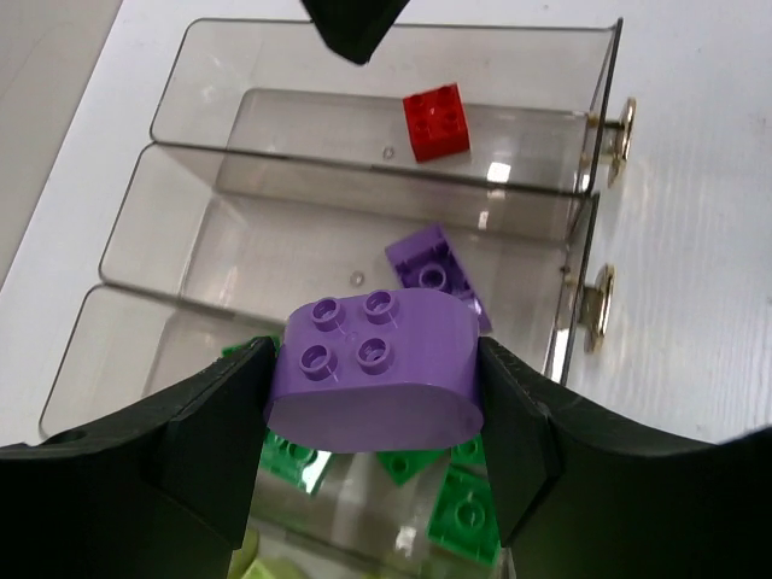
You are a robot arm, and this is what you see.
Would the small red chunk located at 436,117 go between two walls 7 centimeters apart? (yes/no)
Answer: yes
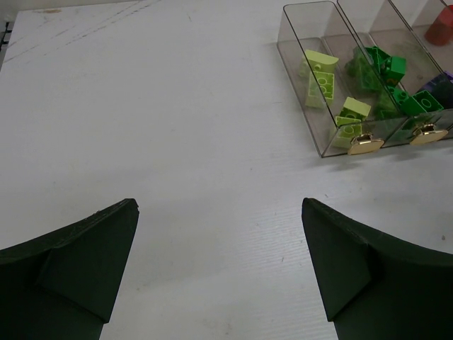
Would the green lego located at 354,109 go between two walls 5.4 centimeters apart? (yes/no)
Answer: yes
